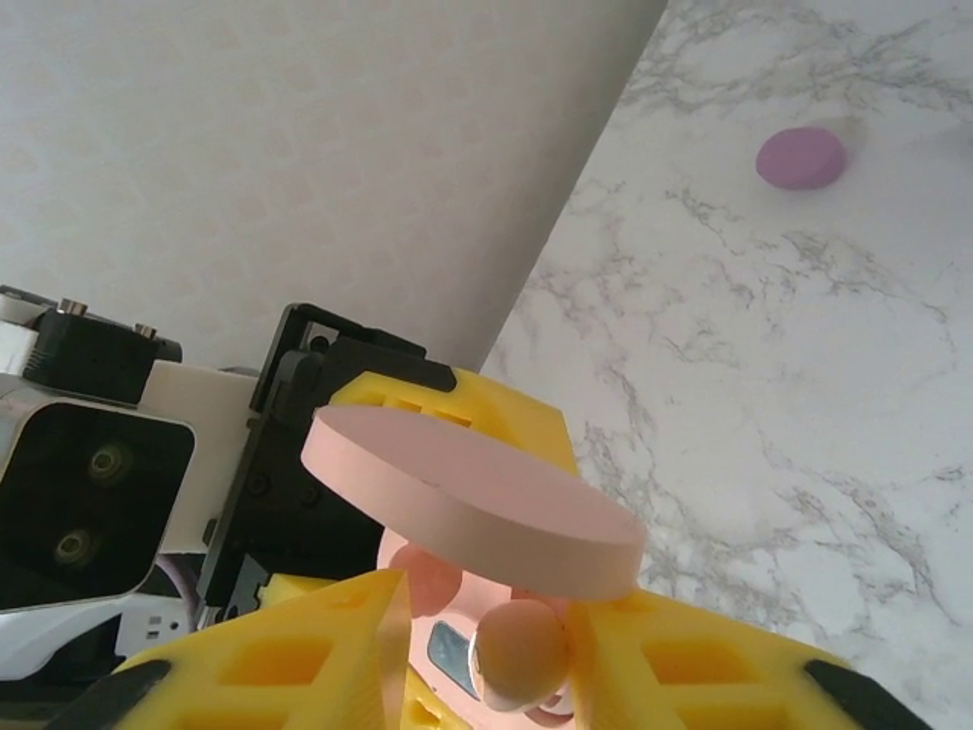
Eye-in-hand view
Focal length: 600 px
**Question:** Between saying the purple disc is on the photo's right and saying it is on the photo's left, which is the mistake, the first or the second?
(A) the second
(B) the first
**Answer:** A

**Question:** Leave the leftmost of the two items and take the other. Which one gets taken, the peach earbud at pixel x=519, y=645 or the purple disc?
(A) the purple disc
(B) the peach earbud
**Answer:** A

**Question:** Were both items moved onto the same ray from the camera without changing their distances, which would be the occluded one, the purple disc or the peach earbud at pixel x=519, y=645?
(A) the purple disc
(B) the peach earbud
**Answer:** A

**Question:** In a y-up frame laid over the photo, is the y component of the offset vector from the peach earbud at pixel x=519, y=645 toward the purple disc negative or positive?
(A) negative
(B) positive
**Answer:** B

